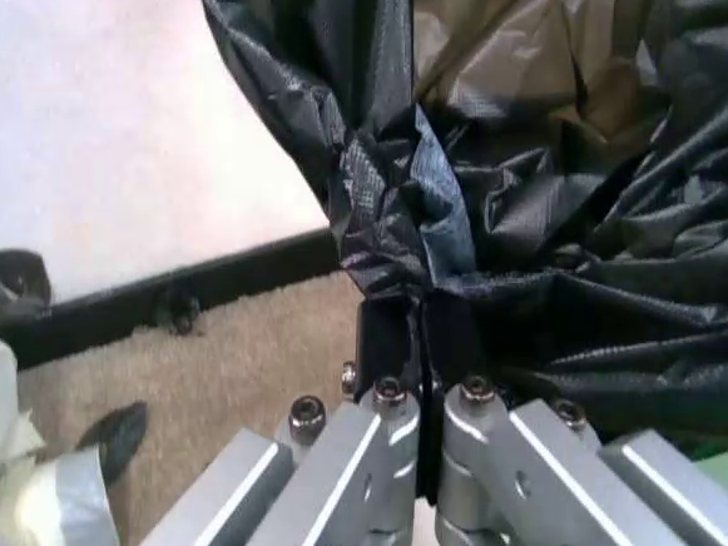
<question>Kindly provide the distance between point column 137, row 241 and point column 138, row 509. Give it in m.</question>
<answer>0.215 m</answer>
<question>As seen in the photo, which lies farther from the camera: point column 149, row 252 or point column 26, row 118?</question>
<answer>Point column 149, row 252</answer>
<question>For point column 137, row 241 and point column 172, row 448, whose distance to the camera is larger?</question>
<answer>Point column 137, row 241</answer>
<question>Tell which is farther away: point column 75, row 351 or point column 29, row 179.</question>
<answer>Point column 75, row 351</answer>
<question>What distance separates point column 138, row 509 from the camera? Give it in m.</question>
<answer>0.355 m</answer>
